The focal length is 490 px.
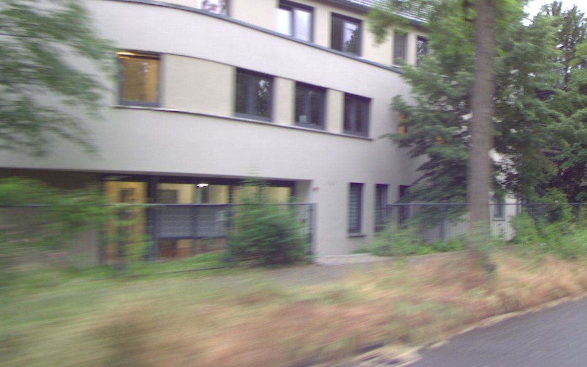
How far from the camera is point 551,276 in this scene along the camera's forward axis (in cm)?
759

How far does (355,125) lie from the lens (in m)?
16.6

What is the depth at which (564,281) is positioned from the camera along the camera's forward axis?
24.8 ft

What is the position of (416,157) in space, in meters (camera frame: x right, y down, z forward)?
(4.65, -0.95, 18.18)

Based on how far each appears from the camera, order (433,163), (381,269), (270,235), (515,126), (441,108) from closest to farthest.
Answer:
(381,269)
(270,235)
(515,126)
(441,108)
(433,163)

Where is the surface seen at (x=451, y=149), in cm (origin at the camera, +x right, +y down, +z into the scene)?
(432, -91, 1308)

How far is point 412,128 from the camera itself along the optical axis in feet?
49.7

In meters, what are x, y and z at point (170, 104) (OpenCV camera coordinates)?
(-3.00, -1.88, 12.75)

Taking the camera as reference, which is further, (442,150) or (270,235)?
(442,150)

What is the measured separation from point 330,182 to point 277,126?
254 centimetres

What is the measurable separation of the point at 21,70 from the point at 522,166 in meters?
13.6

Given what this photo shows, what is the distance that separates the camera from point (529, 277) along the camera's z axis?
7.43 m

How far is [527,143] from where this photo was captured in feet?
46.8

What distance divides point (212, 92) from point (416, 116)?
6785mm

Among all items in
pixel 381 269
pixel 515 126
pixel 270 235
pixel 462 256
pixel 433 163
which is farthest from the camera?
pixel 433 163

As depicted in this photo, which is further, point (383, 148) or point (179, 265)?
point (383, 148)

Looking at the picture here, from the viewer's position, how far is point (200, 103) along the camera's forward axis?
42.7 feet

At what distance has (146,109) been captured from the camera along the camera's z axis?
41.2 ft

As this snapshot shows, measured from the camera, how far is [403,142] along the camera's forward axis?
51.4ft

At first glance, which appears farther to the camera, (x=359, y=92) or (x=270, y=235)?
(x=359, y=92)

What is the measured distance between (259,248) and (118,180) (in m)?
5.87

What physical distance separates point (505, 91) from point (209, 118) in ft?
34.6

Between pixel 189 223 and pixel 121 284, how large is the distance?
6.73 metres
